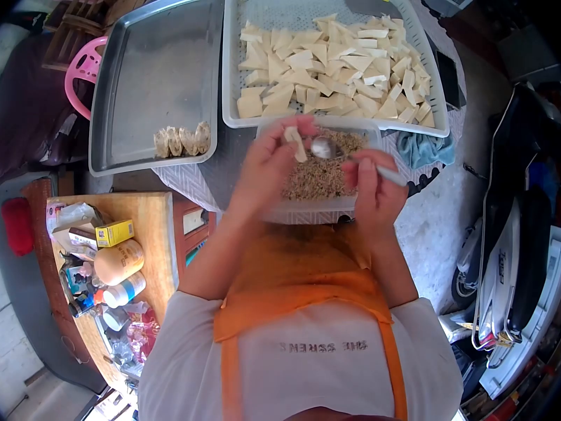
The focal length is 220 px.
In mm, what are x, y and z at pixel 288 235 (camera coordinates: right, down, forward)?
(16, 49, 423)

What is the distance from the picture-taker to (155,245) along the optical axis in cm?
56.6

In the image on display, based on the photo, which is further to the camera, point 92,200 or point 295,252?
point 92,200

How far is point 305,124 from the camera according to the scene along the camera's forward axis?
26.1 cm

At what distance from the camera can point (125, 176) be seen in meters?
1.08

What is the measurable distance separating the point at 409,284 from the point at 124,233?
0.70m

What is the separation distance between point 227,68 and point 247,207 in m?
0.27

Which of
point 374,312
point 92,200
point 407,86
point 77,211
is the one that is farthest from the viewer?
point 92,200

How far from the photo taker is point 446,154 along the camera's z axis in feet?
1.23

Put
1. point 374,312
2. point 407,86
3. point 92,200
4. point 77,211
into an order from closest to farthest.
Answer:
point 374,312
point 407,86
point 77,211
point 92,200

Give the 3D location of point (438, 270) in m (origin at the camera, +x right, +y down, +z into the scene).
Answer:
(1.058, 0.376, 1.100)

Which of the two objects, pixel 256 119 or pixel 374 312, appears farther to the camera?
pixel 256 119

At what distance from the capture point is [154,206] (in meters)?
0.55

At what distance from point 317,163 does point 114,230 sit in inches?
21.06

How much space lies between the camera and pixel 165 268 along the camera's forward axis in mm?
578

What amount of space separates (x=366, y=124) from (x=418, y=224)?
102.3 cm

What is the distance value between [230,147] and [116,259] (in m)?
0.41

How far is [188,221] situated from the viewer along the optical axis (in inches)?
30.02

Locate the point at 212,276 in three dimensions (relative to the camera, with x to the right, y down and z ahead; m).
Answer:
(-0.096, 0.093, 0.286)

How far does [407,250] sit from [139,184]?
1.68m

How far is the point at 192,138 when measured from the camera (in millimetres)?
357

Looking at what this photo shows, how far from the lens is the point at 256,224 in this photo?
266mm
